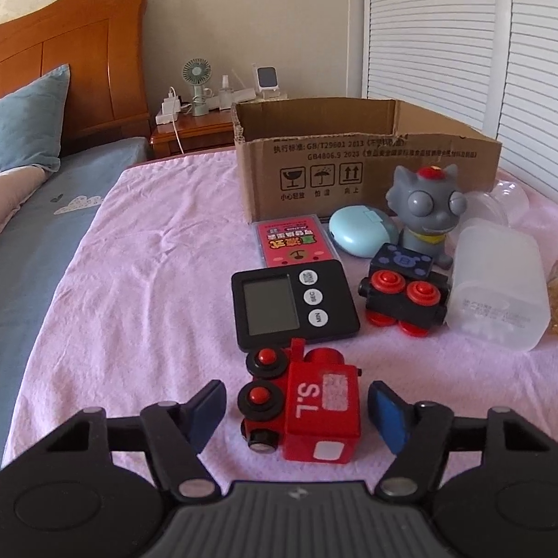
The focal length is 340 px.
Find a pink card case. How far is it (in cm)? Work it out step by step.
Location: (295, 241)
Edges: (259, 244), (328, 236)
Span in the image = sqrt((328 - 259)**2 + (244 - 236)**2) = 69 px
Real span ~ 5.2 cm
Depth = focal length * real span / span in the image = 340 * 5.2 / 69 = 25.6 cm
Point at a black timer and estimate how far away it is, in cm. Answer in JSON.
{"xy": [293, 305], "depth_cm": 19.5}
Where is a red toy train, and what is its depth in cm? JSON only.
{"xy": [311, 411], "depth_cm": 12.7}
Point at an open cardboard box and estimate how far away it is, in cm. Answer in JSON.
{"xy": [362, 149], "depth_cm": 25.1}
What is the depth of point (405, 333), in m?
0.191
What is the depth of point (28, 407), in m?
0.152
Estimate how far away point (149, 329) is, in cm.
20.1
